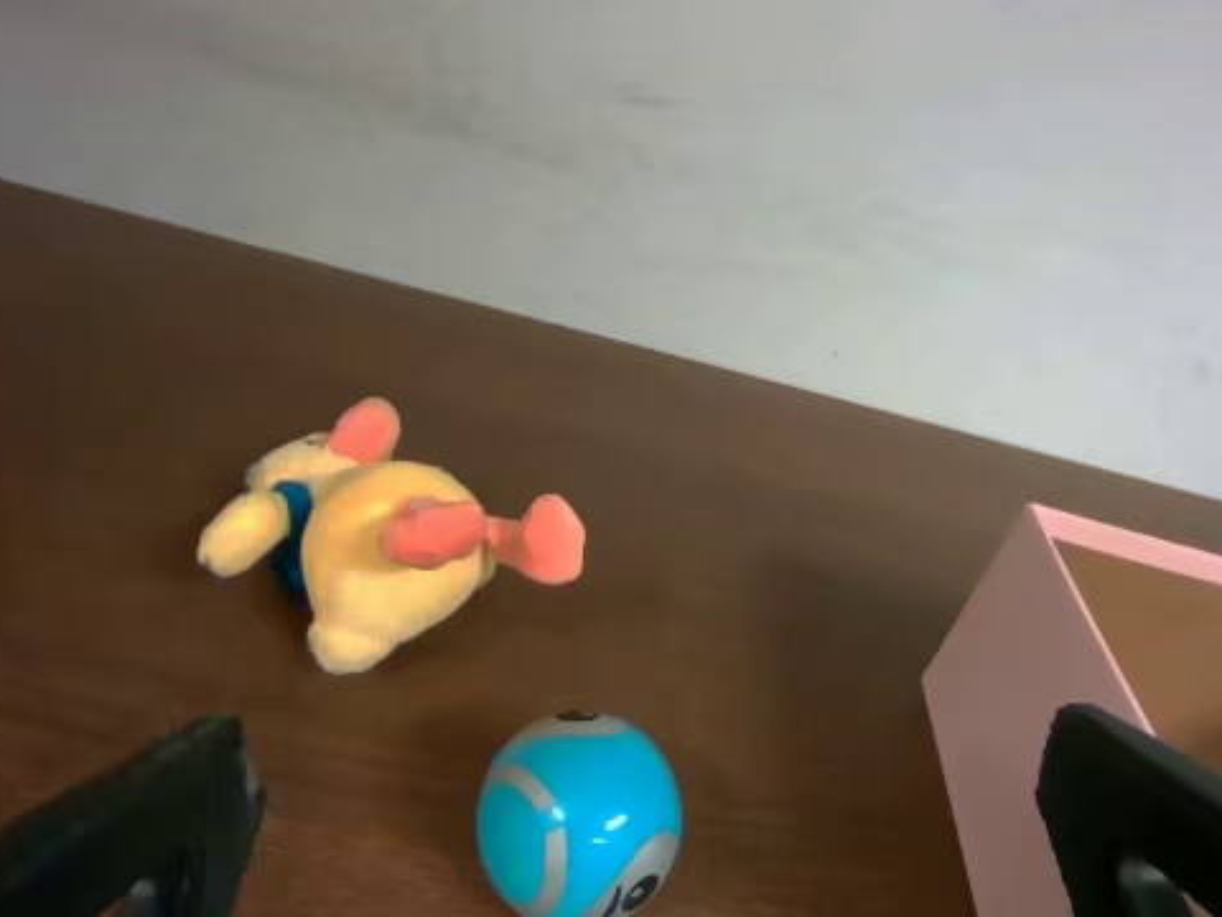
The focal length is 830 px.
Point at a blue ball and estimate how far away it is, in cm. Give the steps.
Position in the image: (579, 798)
Edges: (477, 815), (681, 815)
Span in the image = 681 - 477 = 204 px
True span ≈ 5.6 cm
Distance from the camera = focal length * true span / span in the image = 830 * 5.6 / 204 = 22.8 cm
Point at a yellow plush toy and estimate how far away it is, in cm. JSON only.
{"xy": [385, 543], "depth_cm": 25.5}
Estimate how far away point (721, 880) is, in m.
0.269
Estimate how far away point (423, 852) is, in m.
0.250
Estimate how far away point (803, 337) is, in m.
0.610
